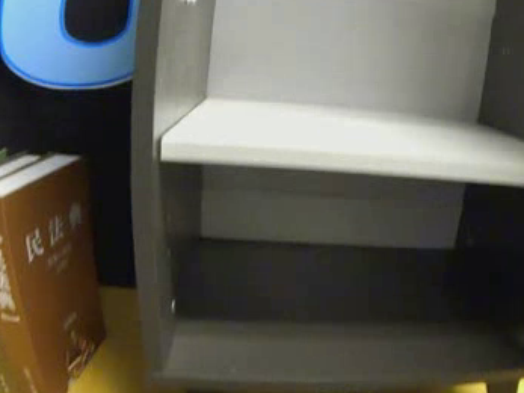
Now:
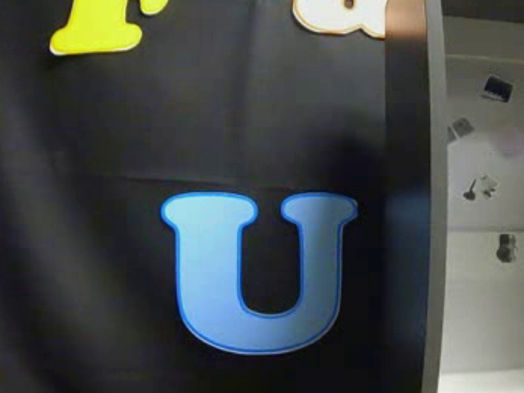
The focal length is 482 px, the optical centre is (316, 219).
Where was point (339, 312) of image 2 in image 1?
hidden
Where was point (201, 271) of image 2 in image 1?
[25, 1]
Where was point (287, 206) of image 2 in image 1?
out of view
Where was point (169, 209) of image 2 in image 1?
out of view
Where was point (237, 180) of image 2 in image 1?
out of view
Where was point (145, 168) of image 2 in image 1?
out of view
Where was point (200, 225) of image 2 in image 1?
out of view
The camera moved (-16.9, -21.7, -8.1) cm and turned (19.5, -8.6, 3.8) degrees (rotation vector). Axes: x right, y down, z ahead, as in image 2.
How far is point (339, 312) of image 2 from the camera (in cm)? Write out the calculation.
Match in image 1: hidden, so can't triangulate
Depth by eye ≈ 81.0 cm
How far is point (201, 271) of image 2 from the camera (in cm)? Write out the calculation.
Match in image 1: (25, 1)
Lens distortion: too large to triangulate
Depth by eye ≈ 79.4 cm
